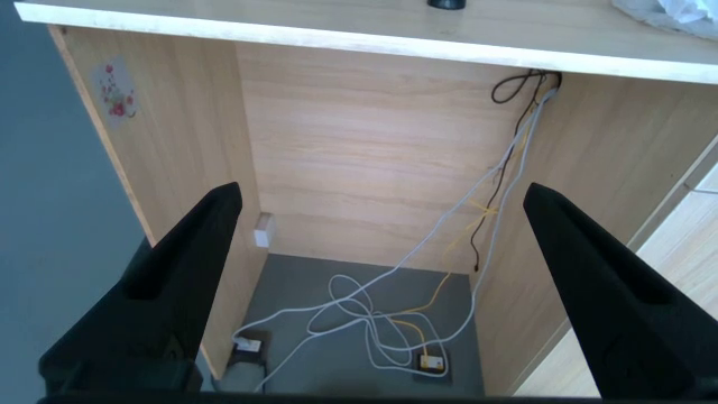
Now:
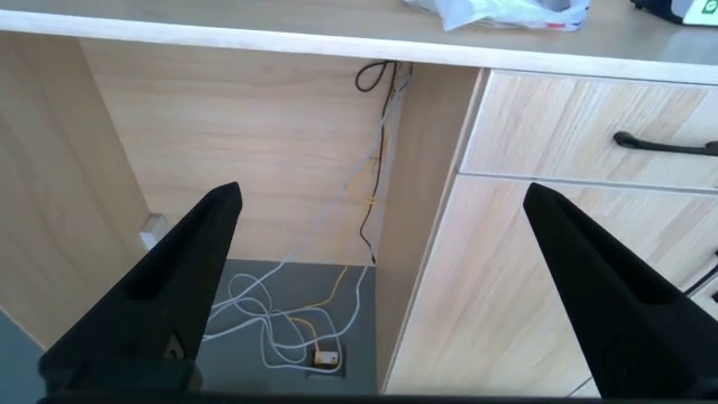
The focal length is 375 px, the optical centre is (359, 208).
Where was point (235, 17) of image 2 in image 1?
[526, 37]
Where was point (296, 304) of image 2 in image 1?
[397, 308]
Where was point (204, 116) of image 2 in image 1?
[336, 121]
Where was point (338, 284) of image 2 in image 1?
[438, 291]
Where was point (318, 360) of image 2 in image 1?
[424, 364]
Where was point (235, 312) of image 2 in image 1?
[338, 312]
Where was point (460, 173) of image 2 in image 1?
[695, 190]
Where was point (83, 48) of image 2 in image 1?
[237, 53]
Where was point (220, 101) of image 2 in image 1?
[355, 108]
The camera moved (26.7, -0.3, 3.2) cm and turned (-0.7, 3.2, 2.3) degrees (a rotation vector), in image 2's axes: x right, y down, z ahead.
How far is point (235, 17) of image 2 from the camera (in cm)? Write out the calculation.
In image 1: (526, 37)
Lens distortion: small
Corrected for the turn = (526, 37) rotated by (0.7, -3.2, -2.3) degrees = (495, 29)
Shift in x = 495 - 235 = 260 px
Pixels from centre = 495 - 359 = 136 px
Depth = (focal length · move right - pixels from centre · move ahead) / shift = (375 · 26.7 - 136 · 3.2) / 260 = (10012.5 - 435.2) / 260 = 9577.3 / 260 = 36.8 cm
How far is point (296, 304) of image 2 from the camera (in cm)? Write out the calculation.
In image 1: (397, 308)
Lens distortion: small
Corrected for the turn = (397, 308) rotated by (0.7, -3.2, -2.3) degrees = (380, 302)
Shift in x = 380 - 296 = 84 px
Pixels from centre = 380 - 359 = 21 px
Depth = (focal length · move right - pixels from centre · move ahead) / shift = (375 · 26.7 - 21 · 3.2) / 84 = (10012.5 - 67.2) / 84 = 9945.3 / 84 = 118.4 cm
